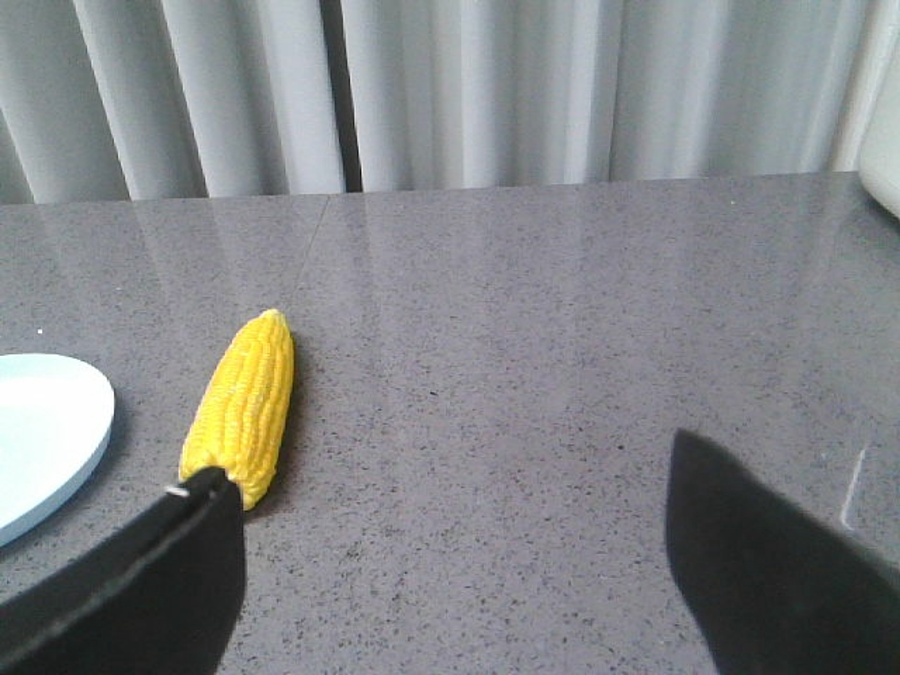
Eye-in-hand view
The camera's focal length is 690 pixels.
How far do I shift left or right to line up with the corn (cm)?
Left 11.7 cm.
Please say distance from gripper finger tip until the plate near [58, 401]. In cm, please.
About 43.5 cm.
how far forward must the claw go to be level with the corn
In cm, please.
About 22.7 cm.
